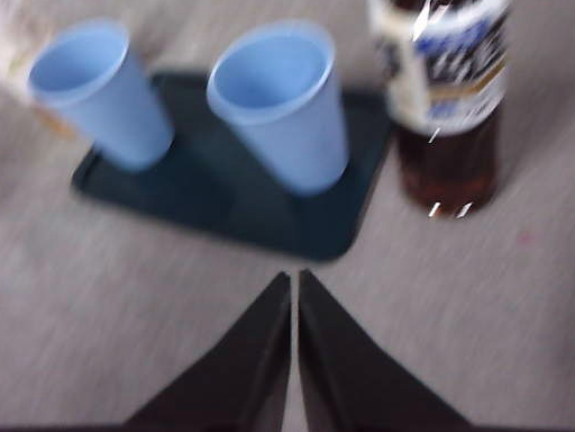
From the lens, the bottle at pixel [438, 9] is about 218 millimeters away.
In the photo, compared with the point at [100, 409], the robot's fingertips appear higher.
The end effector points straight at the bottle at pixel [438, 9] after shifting 62 millimeters to the right and 56 millimeters up.
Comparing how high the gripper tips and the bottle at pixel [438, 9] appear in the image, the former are lower.
